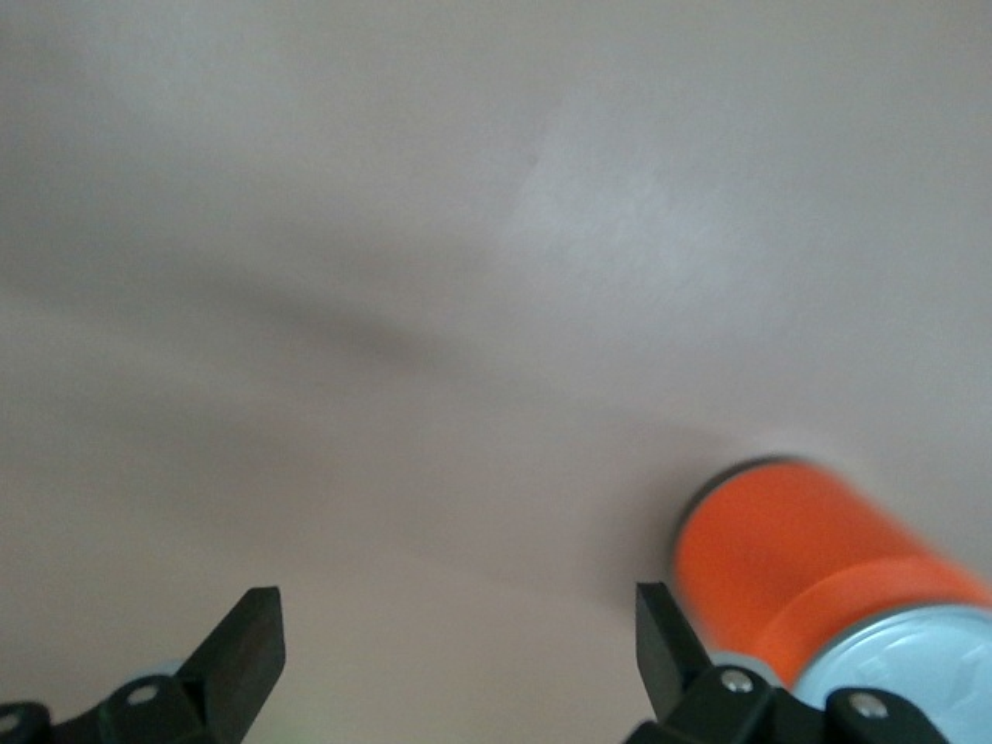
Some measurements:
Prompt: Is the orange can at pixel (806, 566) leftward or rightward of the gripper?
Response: Right

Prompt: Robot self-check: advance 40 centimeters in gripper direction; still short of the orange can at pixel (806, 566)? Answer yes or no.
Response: No

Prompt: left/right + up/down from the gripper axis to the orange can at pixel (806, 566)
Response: 21.5 centimeters right, 9.3 centimeters down

